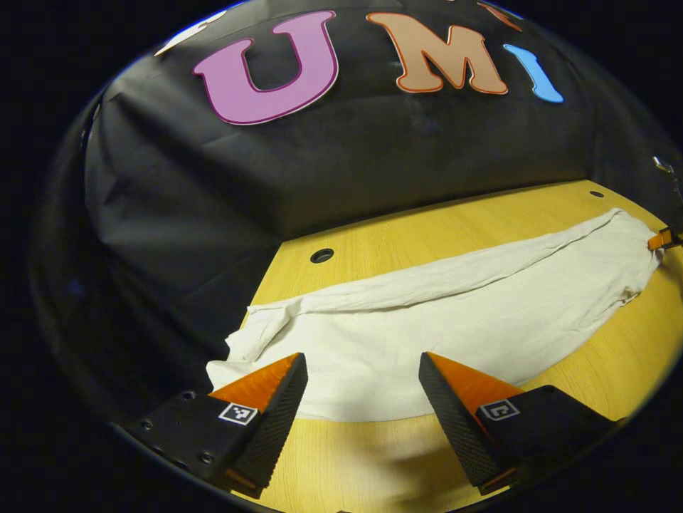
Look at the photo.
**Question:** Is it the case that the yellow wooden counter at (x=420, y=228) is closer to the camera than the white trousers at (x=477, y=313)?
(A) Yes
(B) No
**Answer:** B

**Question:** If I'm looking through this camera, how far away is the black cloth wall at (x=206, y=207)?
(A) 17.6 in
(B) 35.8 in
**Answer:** A

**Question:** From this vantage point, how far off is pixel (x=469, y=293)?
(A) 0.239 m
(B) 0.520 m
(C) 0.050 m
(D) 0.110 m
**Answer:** A

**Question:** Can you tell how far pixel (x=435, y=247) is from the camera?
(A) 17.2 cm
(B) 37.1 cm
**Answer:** B

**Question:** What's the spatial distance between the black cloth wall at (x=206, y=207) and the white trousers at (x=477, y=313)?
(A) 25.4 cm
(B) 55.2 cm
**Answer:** B

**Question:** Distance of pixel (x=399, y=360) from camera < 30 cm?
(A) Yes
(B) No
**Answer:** A

